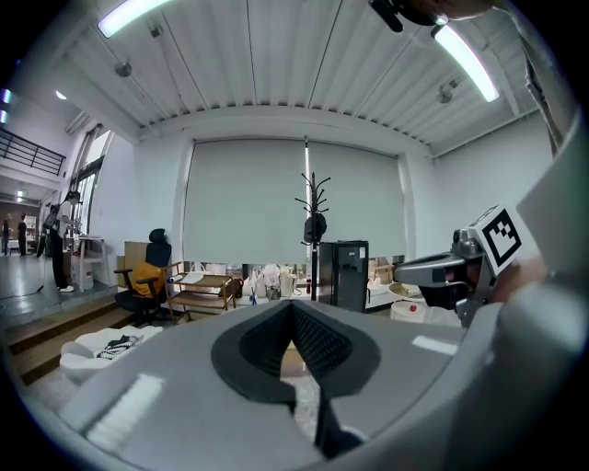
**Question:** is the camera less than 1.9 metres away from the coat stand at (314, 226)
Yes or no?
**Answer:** yes

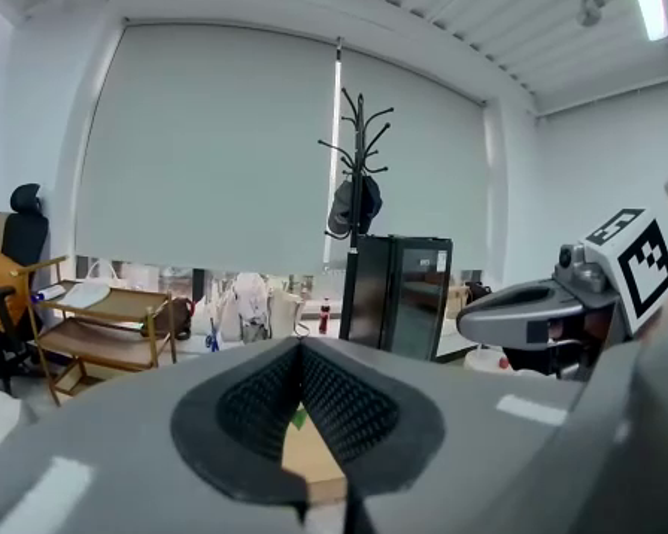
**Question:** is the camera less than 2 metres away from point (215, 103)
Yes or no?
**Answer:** yes

